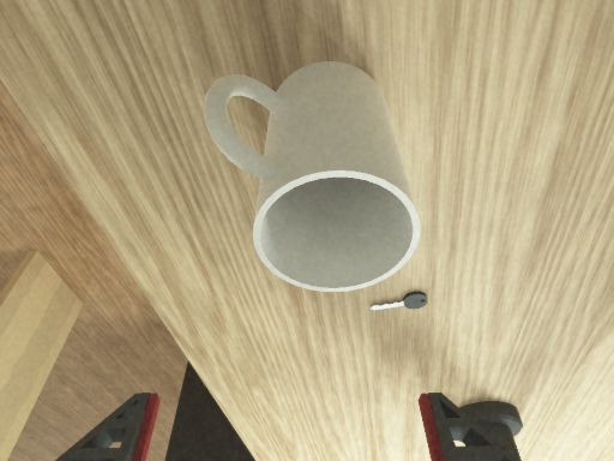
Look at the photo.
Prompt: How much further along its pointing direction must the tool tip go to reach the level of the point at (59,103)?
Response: 0.185 m

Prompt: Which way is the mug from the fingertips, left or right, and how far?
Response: right: 0.010 m

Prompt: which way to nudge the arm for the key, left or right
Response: right

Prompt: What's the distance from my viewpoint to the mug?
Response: 0.175 m

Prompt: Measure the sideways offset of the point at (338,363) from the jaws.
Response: right: 0.043 m

